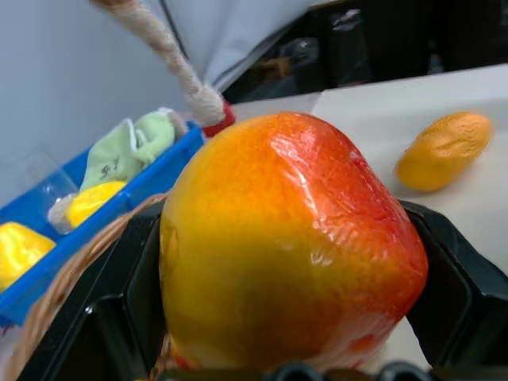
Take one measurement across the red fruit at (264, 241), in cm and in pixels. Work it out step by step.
True span ≈ 5.9 cm
Endpoints: (160, 241), (421, 241)
Span in pixels = 421 - 160 = 261 px
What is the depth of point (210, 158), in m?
0.07
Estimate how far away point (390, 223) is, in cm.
6.6
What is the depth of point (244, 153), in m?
0.07
